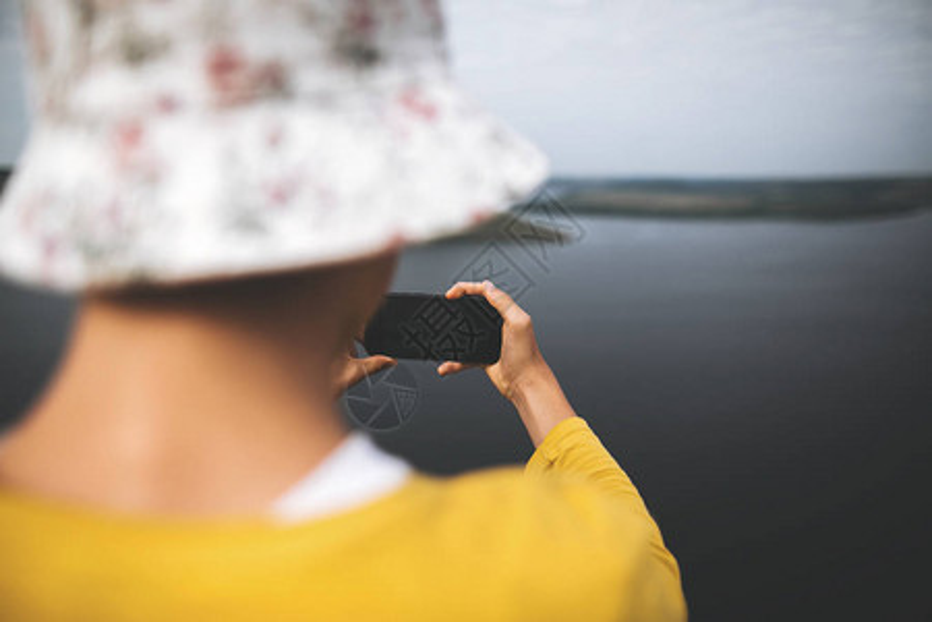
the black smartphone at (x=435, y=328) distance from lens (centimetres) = 105
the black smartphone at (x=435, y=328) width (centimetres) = 7
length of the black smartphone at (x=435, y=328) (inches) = 5
